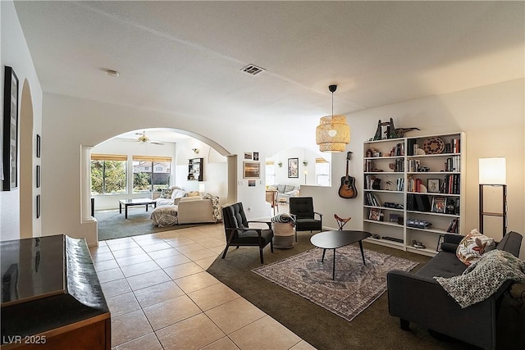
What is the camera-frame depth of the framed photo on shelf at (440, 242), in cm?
412.1
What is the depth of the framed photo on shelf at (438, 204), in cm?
408.2
